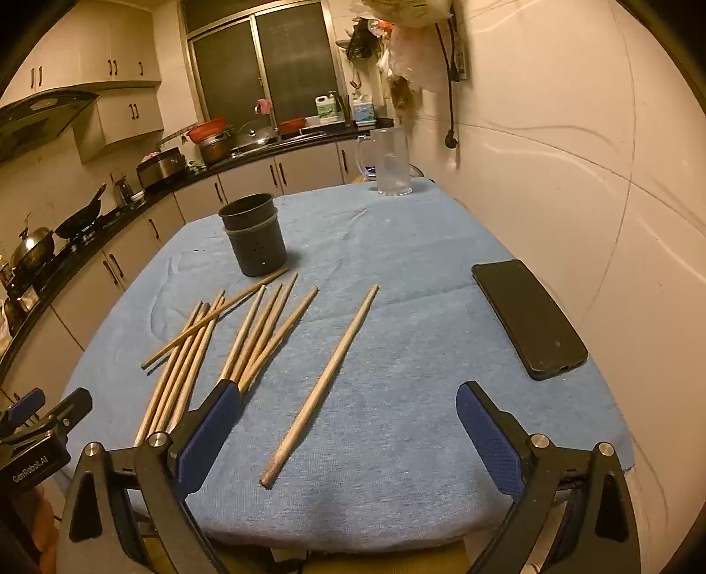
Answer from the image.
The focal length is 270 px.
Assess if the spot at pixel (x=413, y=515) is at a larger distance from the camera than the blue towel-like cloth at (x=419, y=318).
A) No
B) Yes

A

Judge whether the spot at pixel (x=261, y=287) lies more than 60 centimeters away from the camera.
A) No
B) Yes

A

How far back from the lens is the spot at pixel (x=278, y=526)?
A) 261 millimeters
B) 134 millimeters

B

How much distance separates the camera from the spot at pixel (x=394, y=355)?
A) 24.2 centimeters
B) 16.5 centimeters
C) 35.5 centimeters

A

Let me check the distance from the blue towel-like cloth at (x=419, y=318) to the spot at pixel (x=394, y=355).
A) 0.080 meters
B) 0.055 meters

B

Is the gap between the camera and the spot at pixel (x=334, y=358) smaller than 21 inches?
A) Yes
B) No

A

